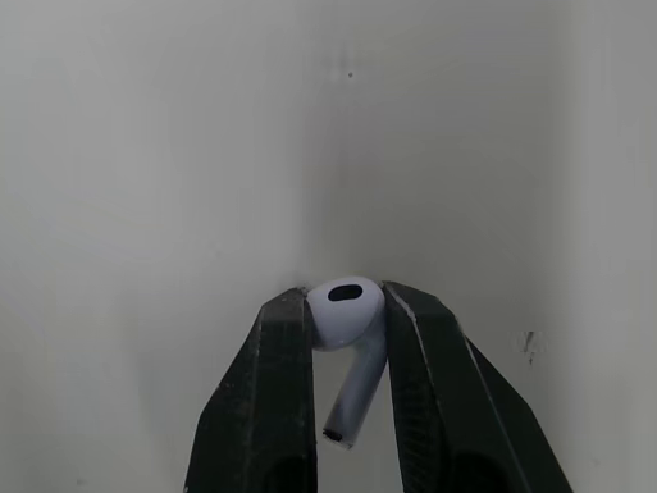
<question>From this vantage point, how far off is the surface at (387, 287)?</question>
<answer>Along the camera's viewing axis, the surface at (387, 287) is 9.3cm out.</answer>
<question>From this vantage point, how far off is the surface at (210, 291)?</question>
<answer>Along the camera's viewing axis, the surface at (210, 291) is 10.3cm out.</answer>
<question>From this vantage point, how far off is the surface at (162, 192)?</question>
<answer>Along the camera's viewing axis, the surface at (162, 192) is 9.7cm out.</answer>
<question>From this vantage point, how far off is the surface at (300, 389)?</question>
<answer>Along the camera's viewing axis, the surface at (300, 389) is 6.6cm out.</answer>
